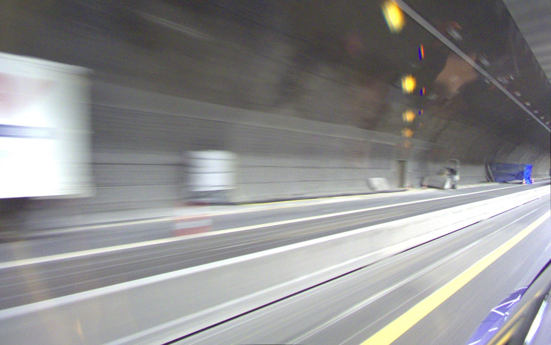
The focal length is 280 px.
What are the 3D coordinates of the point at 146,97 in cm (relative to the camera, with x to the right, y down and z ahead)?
(-397, -217, 902)

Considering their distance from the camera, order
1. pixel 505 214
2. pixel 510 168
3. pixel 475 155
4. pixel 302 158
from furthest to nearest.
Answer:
pixel 510 168 > pixel 475 155 > pixel 302 158 > pixel 505 214

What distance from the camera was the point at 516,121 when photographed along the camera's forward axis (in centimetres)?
3156

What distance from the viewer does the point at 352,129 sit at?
1613 centimetres

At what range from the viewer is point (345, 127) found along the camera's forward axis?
51.6 feet

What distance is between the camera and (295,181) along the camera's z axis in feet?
45.1

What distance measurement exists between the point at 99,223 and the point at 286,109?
8324mm

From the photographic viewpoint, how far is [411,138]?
21.0 metres

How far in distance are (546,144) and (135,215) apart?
7139 cm

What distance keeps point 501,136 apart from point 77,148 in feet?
137

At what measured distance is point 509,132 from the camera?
3439 cm

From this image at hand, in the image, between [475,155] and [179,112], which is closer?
[179,112]

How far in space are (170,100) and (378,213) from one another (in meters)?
7.81

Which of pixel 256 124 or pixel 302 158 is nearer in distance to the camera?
pixel 256 124

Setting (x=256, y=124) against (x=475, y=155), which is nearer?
(x=256, y=124)

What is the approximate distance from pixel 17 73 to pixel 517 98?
3173 cm

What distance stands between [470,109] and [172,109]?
931 inches

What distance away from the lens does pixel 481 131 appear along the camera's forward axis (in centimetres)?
2891

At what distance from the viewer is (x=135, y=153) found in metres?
9.24

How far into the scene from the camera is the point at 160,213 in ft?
27.9

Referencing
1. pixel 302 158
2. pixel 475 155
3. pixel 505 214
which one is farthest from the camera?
pixel 475 155

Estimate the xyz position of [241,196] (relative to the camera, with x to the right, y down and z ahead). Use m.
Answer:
(-1.24, 1.06, 11.50)

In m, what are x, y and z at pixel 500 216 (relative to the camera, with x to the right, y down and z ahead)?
(7.41, 1.46, 9.25)
